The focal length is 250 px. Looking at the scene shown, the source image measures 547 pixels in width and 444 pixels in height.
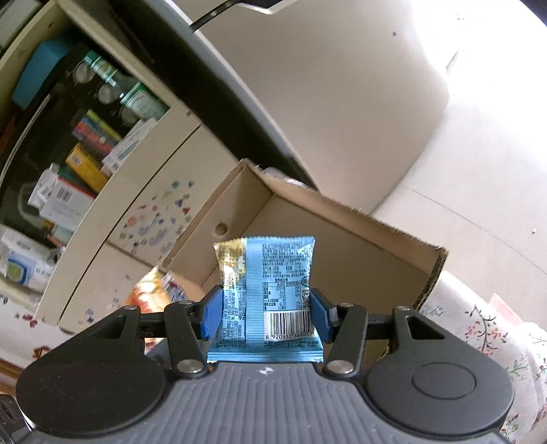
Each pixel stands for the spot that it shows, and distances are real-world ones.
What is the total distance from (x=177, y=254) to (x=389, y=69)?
1.710ft

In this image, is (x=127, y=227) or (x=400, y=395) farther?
(x=127, y=227)

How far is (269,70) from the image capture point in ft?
0.977

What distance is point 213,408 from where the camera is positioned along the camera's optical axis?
1.65 inches

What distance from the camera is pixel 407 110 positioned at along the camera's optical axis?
1.563 feet

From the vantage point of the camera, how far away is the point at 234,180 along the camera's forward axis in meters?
0.348

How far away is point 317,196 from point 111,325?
0.236 metres

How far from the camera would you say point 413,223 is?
21.09 inches

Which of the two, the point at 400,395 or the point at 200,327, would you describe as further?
the point at 200,327

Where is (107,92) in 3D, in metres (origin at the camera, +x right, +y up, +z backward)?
(-0.280, 0.248, -0.333)

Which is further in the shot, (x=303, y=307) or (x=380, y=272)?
(x=380, y=272)

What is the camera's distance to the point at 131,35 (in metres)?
0.380

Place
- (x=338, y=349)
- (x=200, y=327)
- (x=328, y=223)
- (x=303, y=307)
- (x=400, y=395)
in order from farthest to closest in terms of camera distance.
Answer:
(x=328, y=223) > (x=303, y=307) > (x=200, y=327) > (x=338, y=349) > (x=400, y=395)

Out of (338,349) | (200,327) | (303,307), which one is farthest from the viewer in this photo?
(303,307)

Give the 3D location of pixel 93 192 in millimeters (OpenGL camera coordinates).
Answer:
(-305, 71, -369)

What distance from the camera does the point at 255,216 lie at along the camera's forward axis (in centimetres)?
38.9

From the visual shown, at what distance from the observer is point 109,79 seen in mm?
307

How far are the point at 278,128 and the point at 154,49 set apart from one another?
0.347 m

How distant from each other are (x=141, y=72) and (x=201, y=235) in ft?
0.917

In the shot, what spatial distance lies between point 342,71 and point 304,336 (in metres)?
0.406

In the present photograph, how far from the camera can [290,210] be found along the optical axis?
0.356 metres

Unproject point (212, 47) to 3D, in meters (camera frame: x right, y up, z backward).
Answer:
(-0.067, 0.232, -0.249)

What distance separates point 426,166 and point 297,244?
64.8 cm
